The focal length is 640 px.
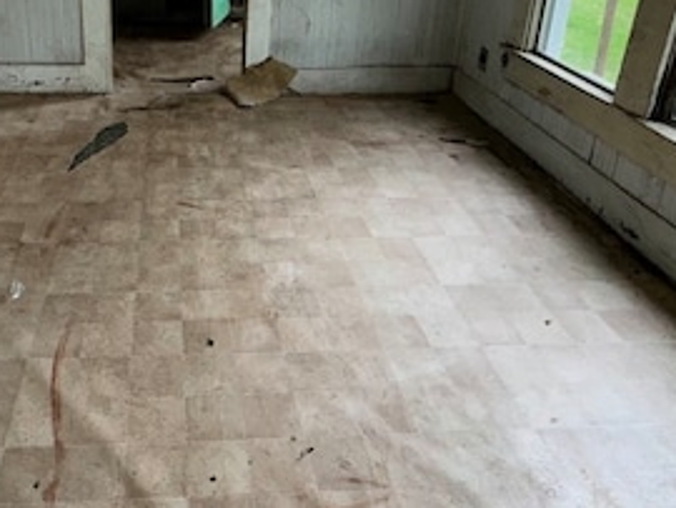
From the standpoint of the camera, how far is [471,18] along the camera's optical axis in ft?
12.4

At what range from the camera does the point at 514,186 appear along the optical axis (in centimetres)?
308

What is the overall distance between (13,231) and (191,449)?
120 cm

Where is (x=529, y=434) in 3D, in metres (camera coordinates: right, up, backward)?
(0.45, -0.42, -1.91)

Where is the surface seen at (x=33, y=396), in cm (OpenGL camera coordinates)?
(-83, -38, -172)

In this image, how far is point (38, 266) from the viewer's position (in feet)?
7.10

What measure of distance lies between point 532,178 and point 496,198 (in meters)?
0.31

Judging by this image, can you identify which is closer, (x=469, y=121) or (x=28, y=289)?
(x=28, y=289)

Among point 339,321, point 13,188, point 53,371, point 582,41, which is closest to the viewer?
point 53,371

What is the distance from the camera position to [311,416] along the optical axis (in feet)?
6.01

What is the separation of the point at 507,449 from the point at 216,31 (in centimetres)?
412

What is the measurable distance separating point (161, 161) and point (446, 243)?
1.31 meters

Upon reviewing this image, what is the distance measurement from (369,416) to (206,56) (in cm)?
331

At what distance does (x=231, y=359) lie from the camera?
194 centimetres

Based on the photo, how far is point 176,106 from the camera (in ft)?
11.5

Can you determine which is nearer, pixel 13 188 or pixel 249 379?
pixel 249 379

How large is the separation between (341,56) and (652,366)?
2403 millimetres

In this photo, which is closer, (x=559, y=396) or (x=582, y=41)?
(x=559, y=396)

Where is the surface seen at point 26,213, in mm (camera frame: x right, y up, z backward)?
(-1258, 153, -2418)

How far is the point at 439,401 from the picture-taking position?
1950mm

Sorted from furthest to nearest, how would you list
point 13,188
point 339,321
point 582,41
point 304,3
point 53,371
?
point 304,3 > point 582,41 > point 13,188 > point 339,321 > point 53,371

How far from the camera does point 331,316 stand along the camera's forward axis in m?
2.17

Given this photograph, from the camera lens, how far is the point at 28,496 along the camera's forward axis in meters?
1.50
